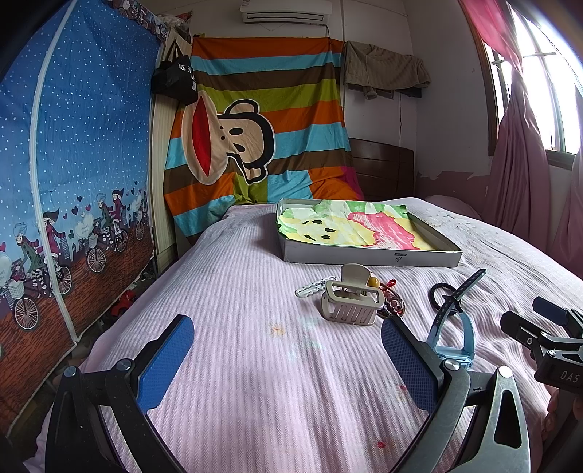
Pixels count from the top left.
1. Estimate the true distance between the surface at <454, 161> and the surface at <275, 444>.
~180.0 centimetres.
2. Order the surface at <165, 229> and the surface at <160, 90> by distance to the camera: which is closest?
The surface at <160, 90>.
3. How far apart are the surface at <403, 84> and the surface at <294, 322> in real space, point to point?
~213.7 centimetres.
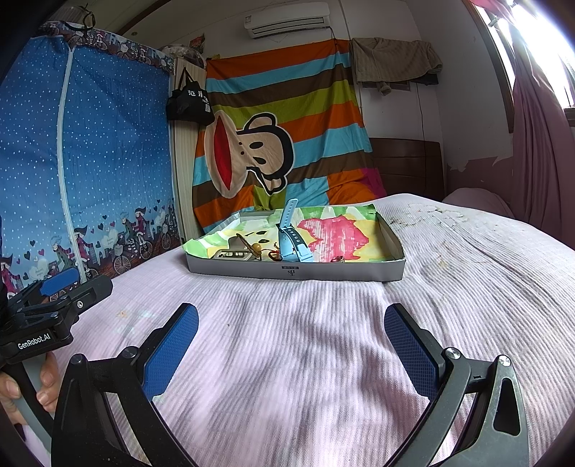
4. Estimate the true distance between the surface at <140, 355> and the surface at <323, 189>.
~137.1 centimetres.
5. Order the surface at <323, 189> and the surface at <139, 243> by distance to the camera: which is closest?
The surface at <139, 243>.
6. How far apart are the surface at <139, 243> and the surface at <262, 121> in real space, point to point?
~125.7 centimetres.
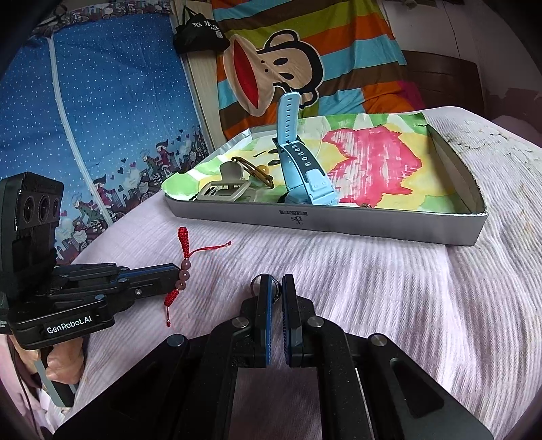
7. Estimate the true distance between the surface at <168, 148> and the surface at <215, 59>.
~83.3 centimetres.
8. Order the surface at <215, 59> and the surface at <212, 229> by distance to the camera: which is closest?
The surface at <212, 229>.
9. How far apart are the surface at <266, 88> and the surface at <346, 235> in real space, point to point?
~130.6 centimetres.
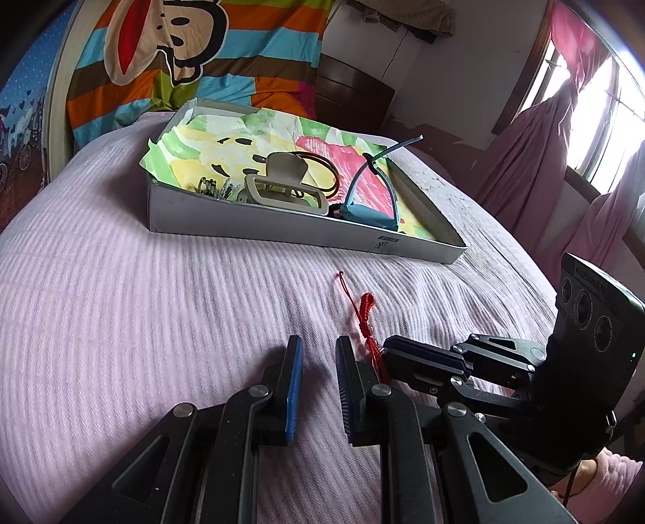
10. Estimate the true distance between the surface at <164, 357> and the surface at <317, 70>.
~169.1 centimetres.
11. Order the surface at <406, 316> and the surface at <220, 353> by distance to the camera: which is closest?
The surface at <220, 353>.
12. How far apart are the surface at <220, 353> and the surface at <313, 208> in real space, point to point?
~11.2 centimetres.
